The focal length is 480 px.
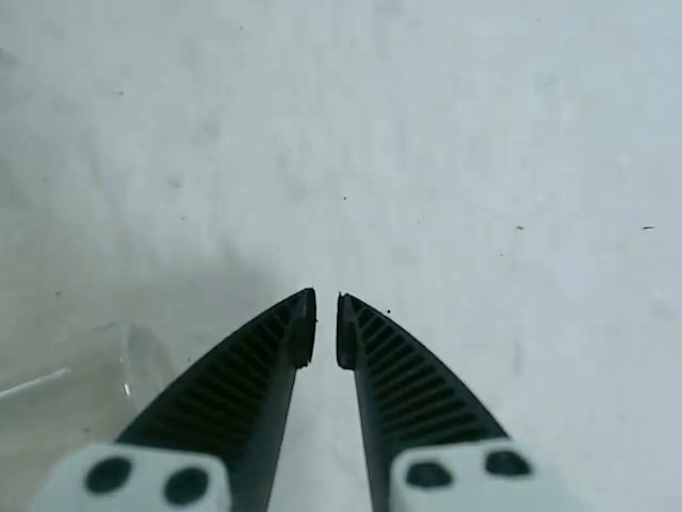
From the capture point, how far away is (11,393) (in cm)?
14.4

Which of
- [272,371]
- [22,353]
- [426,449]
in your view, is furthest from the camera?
[22,353]

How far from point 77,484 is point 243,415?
28 mm

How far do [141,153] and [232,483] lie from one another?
0.380 feet

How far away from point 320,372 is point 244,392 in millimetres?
64

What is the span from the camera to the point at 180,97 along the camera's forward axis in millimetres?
158

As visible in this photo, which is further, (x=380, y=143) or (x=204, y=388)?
(x=380, y=143)

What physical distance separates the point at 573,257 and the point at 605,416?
0.056m

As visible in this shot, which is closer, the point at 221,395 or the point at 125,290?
the point at 221,395

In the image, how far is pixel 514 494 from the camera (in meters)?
0.071

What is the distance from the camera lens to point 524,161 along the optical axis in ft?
0.560

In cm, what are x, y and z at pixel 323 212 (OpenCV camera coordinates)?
(-0.9, -1.5, 16.1)

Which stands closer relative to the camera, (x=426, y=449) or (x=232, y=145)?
(x=426, y=449)

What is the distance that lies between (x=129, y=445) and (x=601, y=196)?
16.6 cm

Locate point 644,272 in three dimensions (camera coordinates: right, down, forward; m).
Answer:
(0.105, 0.006, 0.173)

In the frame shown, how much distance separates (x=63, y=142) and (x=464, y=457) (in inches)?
5.86

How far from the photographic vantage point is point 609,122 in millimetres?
176

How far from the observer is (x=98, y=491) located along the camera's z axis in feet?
0.225

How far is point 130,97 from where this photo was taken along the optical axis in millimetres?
156

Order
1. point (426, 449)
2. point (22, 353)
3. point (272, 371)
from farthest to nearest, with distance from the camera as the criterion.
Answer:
point (22, 353) > point (272, 371) > point (426, 449)

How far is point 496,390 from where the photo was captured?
163mm

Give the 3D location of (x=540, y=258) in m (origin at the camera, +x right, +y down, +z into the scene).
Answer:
(0.066, 0.001, 0.169)

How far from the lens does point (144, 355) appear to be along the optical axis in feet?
0.492
